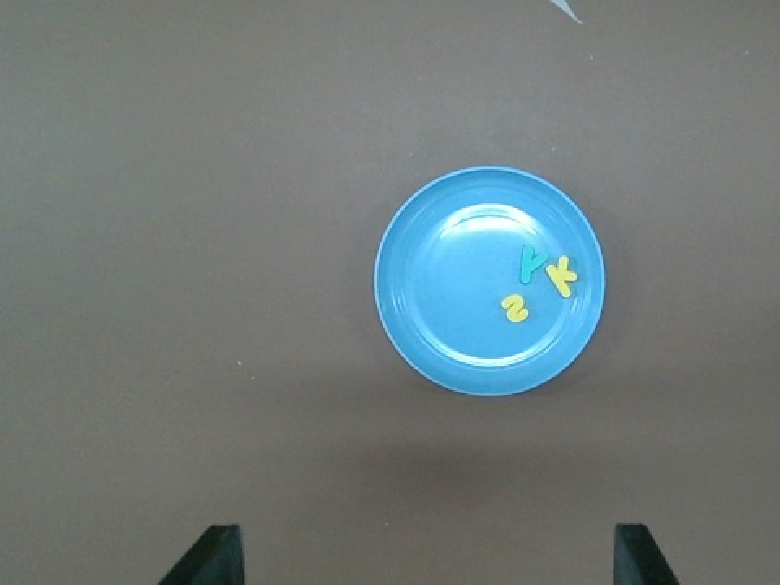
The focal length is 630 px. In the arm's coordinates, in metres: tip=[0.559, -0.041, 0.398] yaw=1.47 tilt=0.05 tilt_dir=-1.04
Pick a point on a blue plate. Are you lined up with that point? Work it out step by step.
Blue plate: pixel (485, 307)
Where the gripper would land: (475, 317)
Gap right in the picture ≈ 0.009 m
Gap up in the picture ≈ 0.008 m
Picture right, in the arm's axes = (cos(yaw), sin(yaw)) = (cos(1.47), sin(1.47)) = (0.101, 0.995)
Picture up, in the arm's axes = (-sin(yaw), cos(yaw)) = (-0.995, 0.101)
Move = gap right * picture right + gap up * picture up = 0.009 * (0.101, 0.995) + 0.008 * (-0.995, 0.101) = (-0.007, 0.010) m
Target = tip + move = (0.559, -0.041) + (-0.007, 0.010) = (0.552, -0.031) m
Length of the move = sqrt((-0.007)^2 + 0.010^2) = 0.012 m
Lined up (within 0.02 m)? 0.012 < 0.02, so yes
